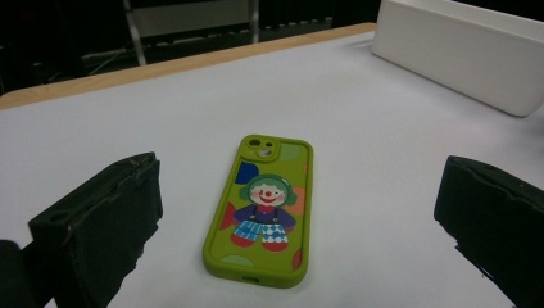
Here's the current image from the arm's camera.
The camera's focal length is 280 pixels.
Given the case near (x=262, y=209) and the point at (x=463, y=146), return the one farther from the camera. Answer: The point at (x=463, y=146), it's more distant.
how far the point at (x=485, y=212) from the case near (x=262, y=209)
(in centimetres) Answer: I get 17.6 centimetres.
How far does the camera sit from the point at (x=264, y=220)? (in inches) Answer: Close to 8.6 inches.
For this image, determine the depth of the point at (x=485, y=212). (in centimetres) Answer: 6.1 centimetres or so.
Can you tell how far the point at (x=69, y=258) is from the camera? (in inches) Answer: Roughly 2.2 inches from the viewpoint.
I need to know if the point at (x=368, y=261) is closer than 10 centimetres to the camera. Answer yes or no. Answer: no
